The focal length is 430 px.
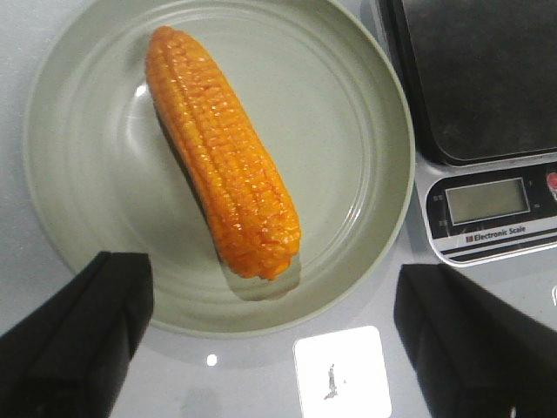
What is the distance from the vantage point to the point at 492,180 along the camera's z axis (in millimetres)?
255

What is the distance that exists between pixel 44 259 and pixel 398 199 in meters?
0.184

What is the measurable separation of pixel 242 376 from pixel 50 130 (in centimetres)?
15.6

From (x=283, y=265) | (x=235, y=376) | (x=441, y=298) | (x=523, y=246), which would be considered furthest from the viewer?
(x=523, y=246)

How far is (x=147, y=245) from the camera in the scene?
21.8cm

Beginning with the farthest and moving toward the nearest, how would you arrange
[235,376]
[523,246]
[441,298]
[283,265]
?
1. [523,246]
2. [235,376]
3. [283,265]
4. [441,298]

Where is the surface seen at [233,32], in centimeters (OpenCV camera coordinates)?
(-2.7, -9.3, 25.3)

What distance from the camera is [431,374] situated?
0.274 ft

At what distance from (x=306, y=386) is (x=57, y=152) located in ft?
0.574

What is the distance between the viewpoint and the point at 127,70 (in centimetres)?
23.1

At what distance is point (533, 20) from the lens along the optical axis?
0.885 ft

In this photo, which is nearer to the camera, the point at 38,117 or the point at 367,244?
the point at 38,117

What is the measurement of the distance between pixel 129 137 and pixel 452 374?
0.643 feet

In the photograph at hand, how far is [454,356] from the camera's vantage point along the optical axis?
75 mm

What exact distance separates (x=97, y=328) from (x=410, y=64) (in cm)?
22.0

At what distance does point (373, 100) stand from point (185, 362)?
0.582ft

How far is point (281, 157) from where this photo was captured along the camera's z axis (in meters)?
0.246

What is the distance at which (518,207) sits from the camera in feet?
0.842

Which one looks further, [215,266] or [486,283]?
[486,283]

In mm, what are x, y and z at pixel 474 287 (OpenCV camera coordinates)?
(41, 21, 90)

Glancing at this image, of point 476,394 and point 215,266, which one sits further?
point 215,266

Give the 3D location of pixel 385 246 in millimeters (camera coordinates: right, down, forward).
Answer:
(56, 29, 224)

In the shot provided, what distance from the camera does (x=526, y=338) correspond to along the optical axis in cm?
7.3
